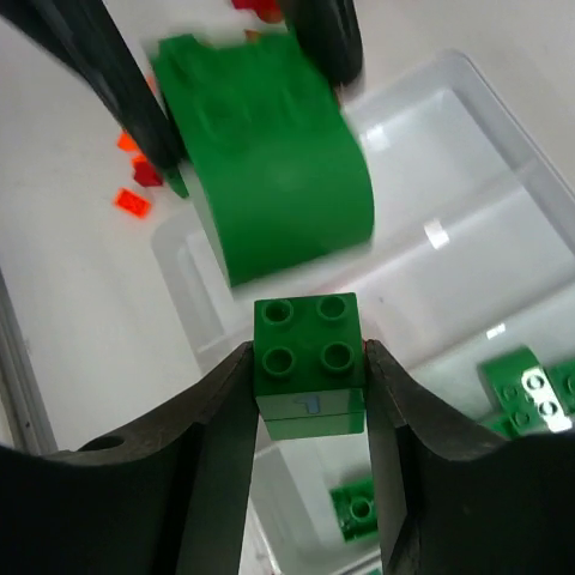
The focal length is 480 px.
As the camera sees it, getting the green brick located at 308,342 to the white tray located at 486,262 takes a move of 11.4 centimetres right, 3.4 centimetres up and 18.9 centimetres forward.
Carrying the white tray located at 486,262 to the green lego located at 284,200 means a horizontal move to the left in the frame.
Pushing the green lego located at 284,200 to the green brick located at 308,342 moves it, in depth from the camera, farther
Sliding the green lego located at 284,200 over to the green brick located at 308,342 would move it in the image in this vertical direction: down.
